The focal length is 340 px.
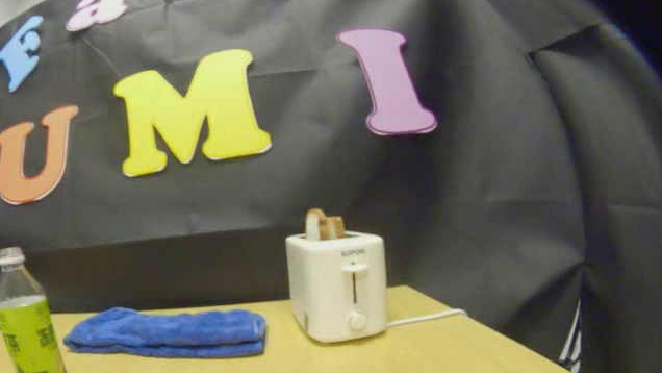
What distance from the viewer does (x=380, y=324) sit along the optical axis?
0.457 metres

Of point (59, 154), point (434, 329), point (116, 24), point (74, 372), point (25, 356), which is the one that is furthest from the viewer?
point (116, 24)

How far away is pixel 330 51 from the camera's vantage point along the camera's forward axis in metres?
0.758

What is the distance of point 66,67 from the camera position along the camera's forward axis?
754mm

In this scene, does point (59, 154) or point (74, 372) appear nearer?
point (74, 372)

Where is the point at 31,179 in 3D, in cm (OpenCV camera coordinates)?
(-80.2, -8.0, 65.4)

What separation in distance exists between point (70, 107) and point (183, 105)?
1.208ft

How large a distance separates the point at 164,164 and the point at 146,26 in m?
0.535

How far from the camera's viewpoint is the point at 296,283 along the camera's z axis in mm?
550

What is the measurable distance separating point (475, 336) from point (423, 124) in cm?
47.4

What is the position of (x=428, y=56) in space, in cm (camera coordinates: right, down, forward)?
(26.1, -36.0, 72.8)

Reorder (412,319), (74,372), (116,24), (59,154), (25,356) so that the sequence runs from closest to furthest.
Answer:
1. (25,356)
2. (74,372)
3. (412,319)
4. (59,154)
5. (116,24)

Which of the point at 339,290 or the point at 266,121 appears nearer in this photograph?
the point at 339,290

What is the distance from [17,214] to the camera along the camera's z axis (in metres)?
0.616

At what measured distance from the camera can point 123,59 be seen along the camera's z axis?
765 mm

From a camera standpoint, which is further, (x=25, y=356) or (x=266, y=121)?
(x=266, y=121)

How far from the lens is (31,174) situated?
2.165 ft

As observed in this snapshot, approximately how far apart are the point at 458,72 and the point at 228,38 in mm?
574

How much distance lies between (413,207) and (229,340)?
0.488 metres

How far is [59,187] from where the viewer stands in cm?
66.0

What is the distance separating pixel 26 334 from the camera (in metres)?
0.176

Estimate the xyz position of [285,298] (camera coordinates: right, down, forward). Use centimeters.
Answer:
(-9.3, 27.6, 68.7)

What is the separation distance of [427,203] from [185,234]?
0.537 meters
